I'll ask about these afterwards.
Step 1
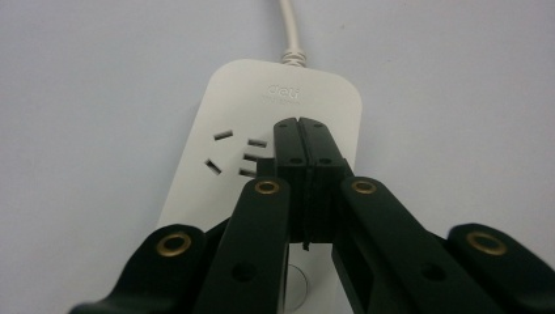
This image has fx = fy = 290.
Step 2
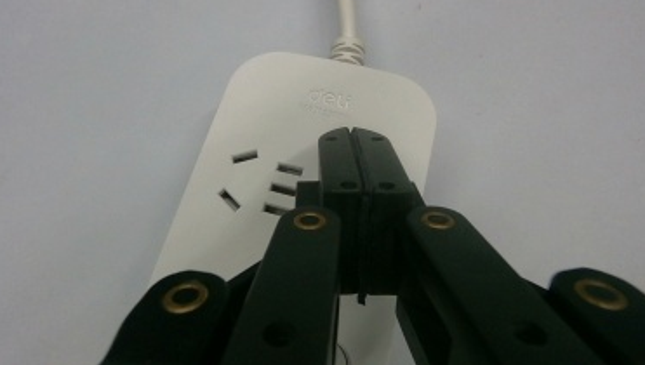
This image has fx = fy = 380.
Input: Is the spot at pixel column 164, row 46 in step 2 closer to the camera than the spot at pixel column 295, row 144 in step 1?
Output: no
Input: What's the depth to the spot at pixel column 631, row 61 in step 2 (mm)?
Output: 152 mm
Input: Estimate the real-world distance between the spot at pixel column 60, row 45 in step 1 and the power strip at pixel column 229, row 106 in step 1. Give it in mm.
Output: 140 mm
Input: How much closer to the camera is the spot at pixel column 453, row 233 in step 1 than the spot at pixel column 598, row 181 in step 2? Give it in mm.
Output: 75 mm
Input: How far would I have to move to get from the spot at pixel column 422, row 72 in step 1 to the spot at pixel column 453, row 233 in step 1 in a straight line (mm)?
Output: 125 mm
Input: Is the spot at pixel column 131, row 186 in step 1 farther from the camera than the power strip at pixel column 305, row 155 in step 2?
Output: yes
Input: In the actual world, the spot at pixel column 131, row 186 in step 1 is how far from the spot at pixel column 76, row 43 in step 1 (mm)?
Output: 108 mm
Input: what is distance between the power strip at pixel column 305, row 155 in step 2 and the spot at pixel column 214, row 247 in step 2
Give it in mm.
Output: 37 mm
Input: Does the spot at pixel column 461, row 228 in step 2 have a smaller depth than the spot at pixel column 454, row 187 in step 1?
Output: yes
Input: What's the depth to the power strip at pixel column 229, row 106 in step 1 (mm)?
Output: 122 mm
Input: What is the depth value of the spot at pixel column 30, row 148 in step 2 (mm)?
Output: 157 mm
